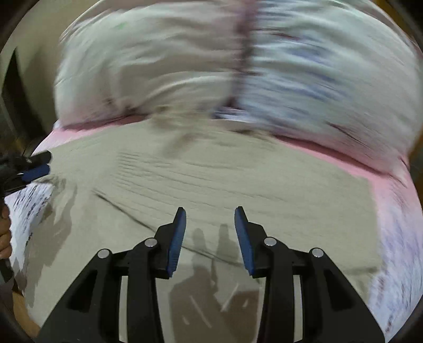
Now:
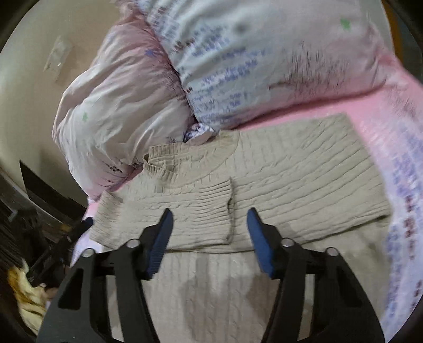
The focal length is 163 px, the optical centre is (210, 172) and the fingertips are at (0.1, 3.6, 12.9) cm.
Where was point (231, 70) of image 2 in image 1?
[311, 88]
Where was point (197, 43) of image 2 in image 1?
[298, 44]
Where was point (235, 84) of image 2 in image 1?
[305, 100]
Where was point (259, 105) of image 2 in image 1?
[308, 131]
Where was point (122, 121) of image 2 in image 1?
[164, 54]
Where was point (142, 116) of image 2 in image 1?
[188, 64]
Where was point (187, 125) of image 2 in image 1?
[223, 104]
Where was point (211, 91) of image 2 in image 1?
[280, 91]
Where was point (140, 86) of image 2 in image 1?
[211, 34]
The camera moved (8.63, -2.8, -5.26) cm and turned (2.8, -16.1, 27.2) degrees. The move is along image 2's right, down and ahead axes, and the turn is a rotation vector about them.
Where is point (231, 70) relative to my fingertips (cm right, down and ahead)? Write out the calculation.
Same point in image 1: (311, 88)
Lens distortion: too large to triangulate
Depth ≈ 19.7 cm
Right of the camera ≈ 3.0 cm
Down from the camera ≈ -14.6 cm
Offset = (right, down, depth) − fingertips = (3.0, -14.6, 19.7) − (0.1, 3.6, 12.9) = (2.9, -18.2, 6.8) cm
Would the fingertips close on that exact spot? no
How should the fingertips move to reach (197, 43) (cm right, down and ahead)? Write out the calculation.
Same point in image 1: (298, 44)
Lens distortion: too large to triangulate
Depth ≈ 18.6 cm
Right of the camera ≈ -2.1 cm
Down from the camera ≈ -19.3 cm
Offset = (right, down, depth) − fingertips = (-2.1, -19.3, 18.6) − (0.1, 3.6, 12.9) = (-2.2, -22.9, 5.7) cm
Would the fingertips close on that exact spot? no
